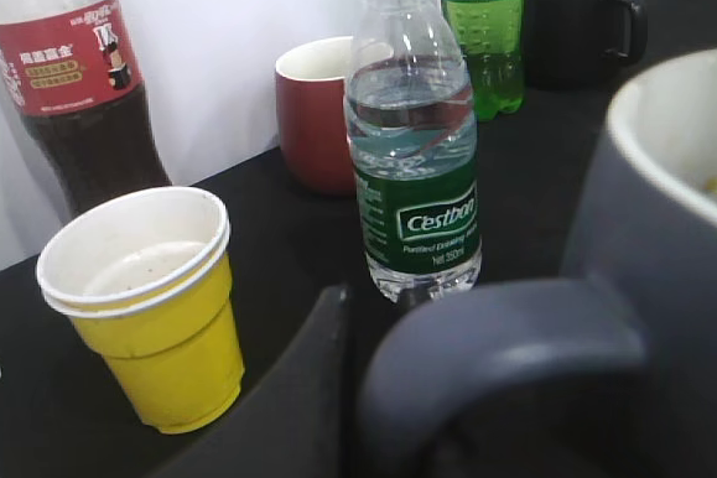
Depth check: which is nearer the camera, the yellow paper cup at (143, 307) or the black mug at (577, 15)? the yellow paper cup
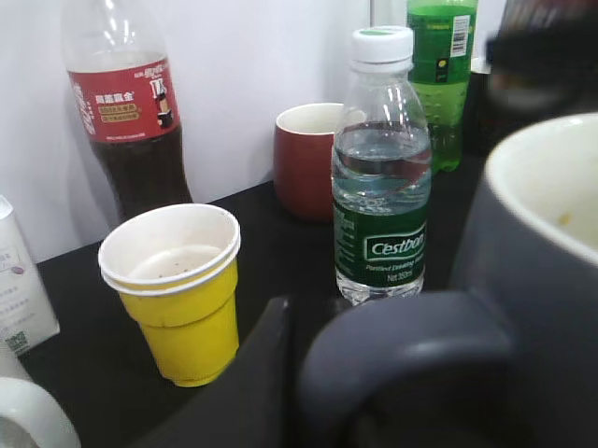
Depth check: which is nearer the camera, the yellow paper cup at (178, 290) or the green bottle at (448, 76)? the yellow paper cup
